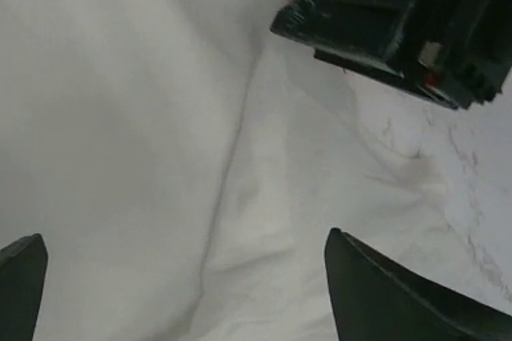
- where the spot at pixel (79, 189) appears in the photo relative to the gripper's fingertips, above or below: above
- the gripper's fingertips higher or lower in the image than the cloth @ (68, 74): lower
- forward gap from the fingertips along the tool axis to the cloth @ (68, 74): 16.1 cm
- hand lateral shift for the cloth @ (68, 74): left 6.8 cm
